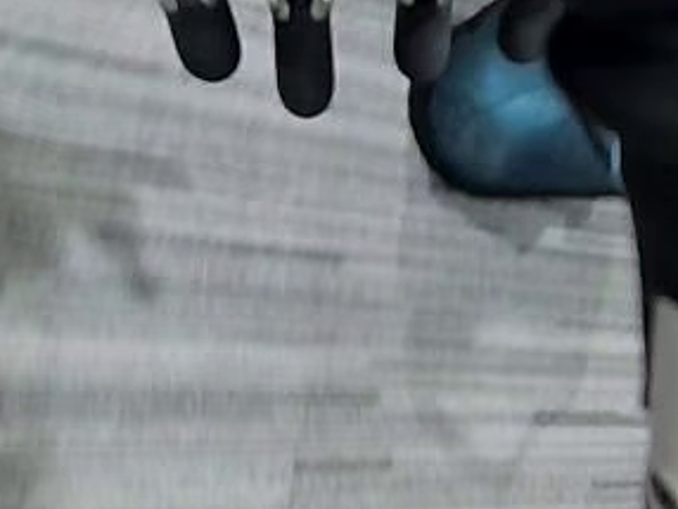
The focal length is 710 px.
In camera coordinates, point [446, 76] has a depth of 23.2 inches.
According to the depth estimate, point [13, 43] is 20.3 inches from the camera.
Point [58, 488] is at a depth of 21.5 inches.
